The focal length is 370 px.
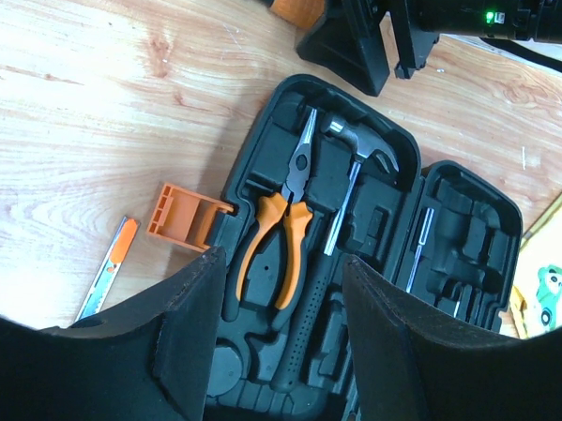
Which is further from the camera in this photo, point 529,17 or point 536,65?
point 536,65

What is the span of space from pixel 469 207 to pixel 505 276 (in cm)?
7.6

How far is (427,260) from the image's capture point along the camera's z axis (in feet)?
1.050

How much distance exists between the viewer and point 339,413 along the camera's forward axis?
27.4 cm

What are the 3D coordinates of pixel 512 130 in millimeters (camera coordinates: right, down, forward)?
(261, -90, 406)

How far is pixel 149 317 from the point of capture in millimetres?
79

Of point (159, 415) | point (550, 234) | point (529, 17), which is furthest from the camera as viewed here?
point (550, 234)

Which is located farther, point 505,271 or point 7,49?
point 505,271

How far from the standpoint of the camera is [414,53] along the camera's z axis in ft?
0.692

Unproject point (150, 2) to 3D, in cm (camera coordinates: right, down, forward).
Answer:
(-8.6, -13.8, 24.3)

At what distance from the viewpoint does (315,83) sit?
259 millimetres

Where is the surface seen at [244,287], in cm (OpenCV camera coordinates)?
(-2.5, 5.3, 25.1)

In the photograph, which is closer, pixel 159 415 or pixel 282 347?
pixel 159 415

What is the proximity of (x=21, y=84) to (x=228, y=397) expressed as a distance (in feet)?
0.789

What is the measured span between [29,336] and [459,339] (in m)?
0.064

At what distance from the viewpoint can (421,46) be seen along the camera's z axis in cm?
21.4

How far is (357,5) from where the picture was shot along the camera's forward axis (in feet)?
0.609

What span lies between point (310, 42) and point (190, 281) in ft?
0.699

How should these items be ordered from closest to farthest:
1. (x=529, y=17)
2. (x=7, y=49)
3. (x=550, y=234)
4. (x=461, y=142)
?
(x=529, y=17) → (x=7, y=49) → (x=461, y=142) → (x=550, y=234)

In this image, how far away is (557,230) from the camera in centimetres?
42.7

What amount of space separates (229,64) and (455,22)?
150 mm

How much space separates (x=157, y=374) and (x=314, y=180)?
8.22 inches

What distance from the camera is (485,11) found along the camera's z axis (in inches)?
6.91
